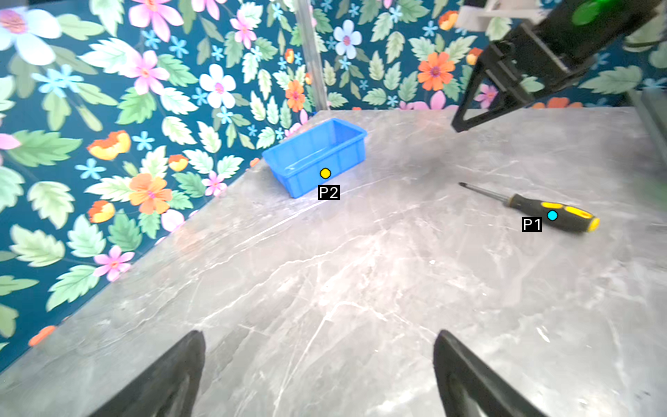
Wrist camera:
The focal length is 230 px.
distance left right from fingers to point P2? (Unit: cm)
That's 1.0 cm to the right.
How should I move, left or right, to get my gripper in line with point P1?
For point P1, it's right.
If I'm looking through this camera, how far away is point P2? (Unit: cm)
It's roughly 47.9 cm from the lens.
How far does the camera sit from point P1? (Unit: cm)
About 29.3 cm.
